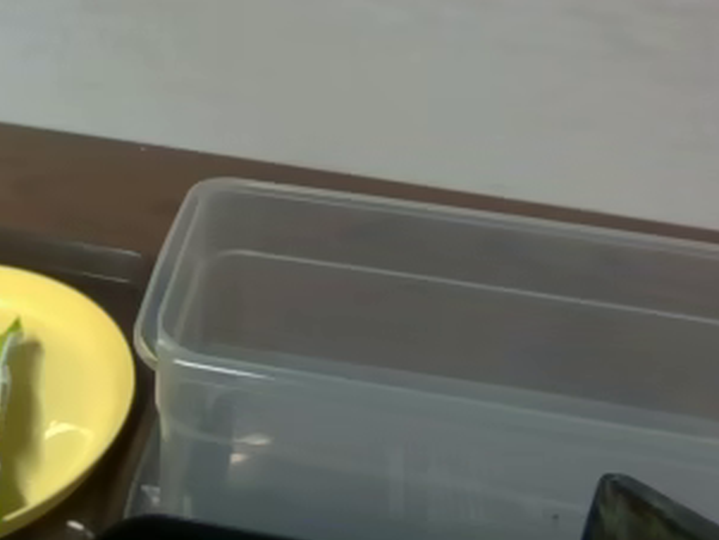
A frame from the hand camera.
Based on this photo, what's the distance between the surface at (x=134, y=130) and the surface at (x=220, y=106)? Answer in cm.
7.5
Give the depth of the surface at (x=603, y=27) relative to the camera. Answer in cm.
56.9
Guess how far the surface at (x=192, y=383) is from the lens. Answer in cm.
22.8
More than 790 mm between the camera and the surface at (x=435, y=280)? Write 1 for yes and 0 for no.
0
